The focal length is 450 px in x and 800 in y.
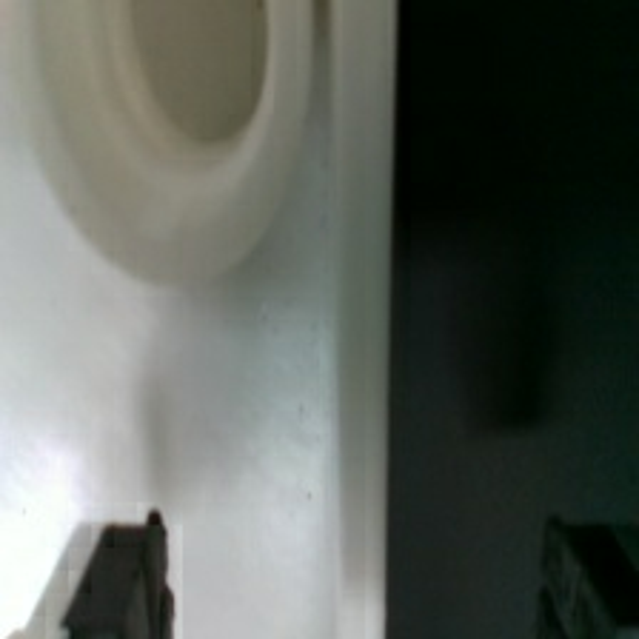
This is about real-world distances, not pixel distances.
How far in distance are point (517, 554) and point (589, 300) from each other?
36 millimetres

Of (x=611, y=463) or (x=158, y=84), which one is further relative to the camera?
(x=611, y=463)

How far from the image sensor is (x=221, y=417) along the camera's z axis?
91 millimetres

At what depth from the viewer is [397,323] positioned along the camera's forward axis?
90 mm

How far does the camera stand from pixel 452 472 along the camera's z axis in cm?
9.9

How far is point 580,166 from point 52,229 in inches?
3.82

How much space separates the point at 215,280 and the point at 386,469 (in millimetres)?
43

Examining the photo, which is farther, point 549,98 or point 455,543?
point 455,543

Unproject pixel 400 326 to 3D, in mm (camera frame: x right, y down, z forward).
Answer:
(15, 1, 91)

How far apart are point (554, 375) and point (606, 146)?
0.027 meters

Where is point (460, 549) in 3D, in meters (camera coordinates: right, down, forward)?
(0.031, 0.030, 0.103)

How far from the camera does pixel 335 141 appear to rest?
0.263ft

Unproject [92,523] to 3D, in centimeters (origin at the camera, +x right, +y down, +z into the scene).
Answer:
(-4.8, 2.5, 9.5)

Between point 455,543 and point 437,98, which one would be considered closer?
point 437,98

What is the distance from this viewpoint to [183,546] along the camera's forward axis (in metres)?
0.097

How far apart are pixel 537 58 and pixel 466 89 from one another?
13mm

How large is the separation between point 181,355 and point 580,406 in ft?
0.273

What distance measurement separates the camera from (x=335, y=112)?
0.259 feet

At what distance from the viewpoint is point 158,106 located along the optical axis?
77mm

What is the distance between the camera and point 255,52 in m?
0.076

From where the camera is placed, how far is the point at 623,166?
8.5 centimetres
